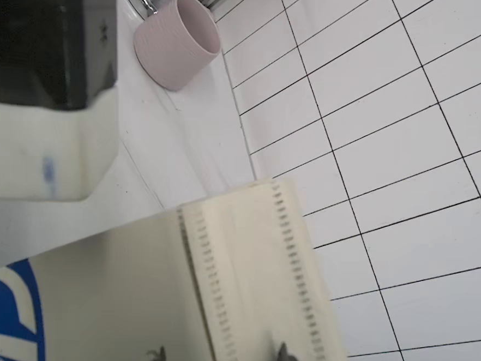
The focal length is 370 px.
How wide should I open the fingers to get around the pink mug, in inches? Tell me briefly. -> Around 4.9 inches across.
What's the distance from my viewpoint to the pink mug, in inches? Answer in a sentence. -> It's 18.7 inches away.
